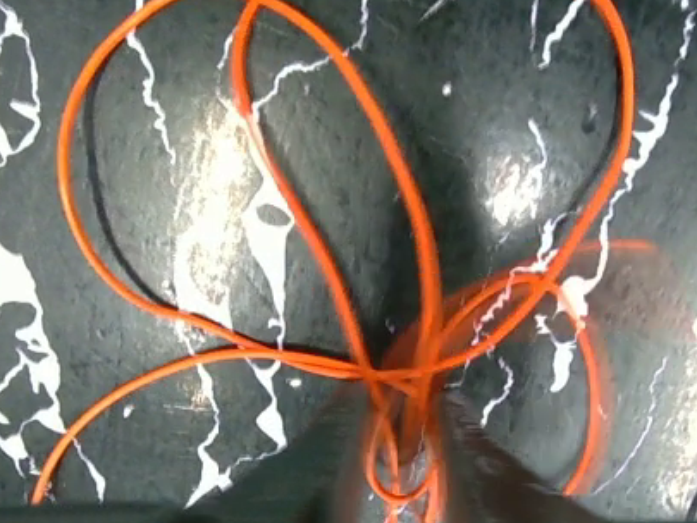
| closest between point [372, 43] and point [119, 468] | point [372, 43] |
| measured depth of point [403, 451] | 15.3 cm |
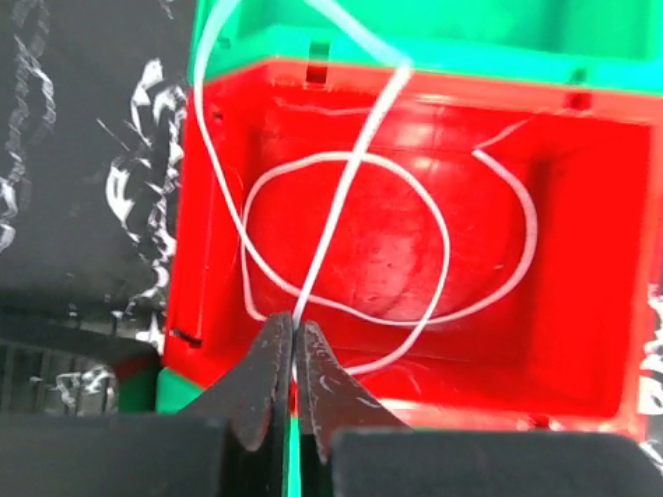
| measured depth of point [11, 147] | 26.0 cm |
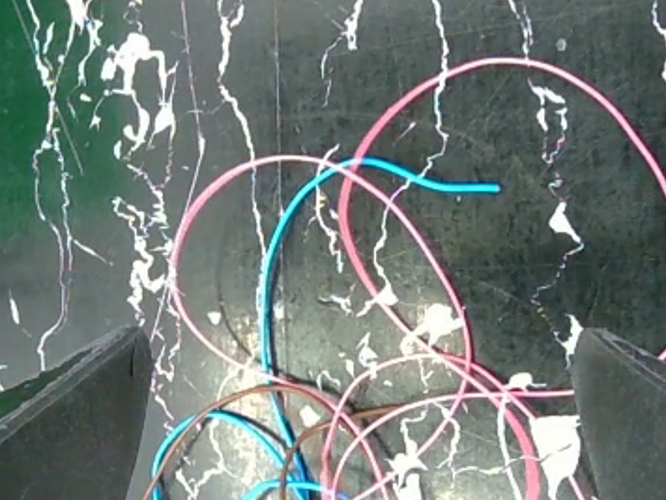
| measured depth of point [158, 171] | 26.9 cm |
